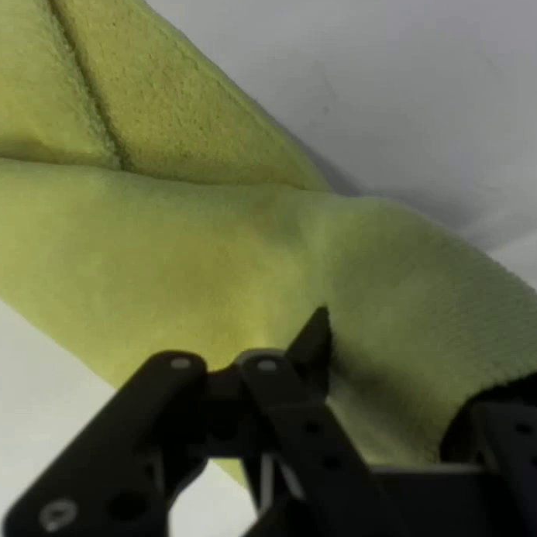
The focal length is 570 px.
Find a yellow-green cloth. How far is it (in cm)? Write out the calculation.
Pixel: (8, 101)
Edge pixels: (62, 344), (246, 97)
Size in pixels = √((246 - 62)² + (344 - 97)²) = 308 px
Actual size ≈ 12.9 cm
Depth = focal length · actual size / size in pixels = 570 · 12.9 / 308 = 23.9 cm
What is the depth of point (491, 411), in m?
0.10
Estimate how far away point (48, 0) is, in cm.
21.8
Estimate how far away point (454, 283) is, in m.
0.14
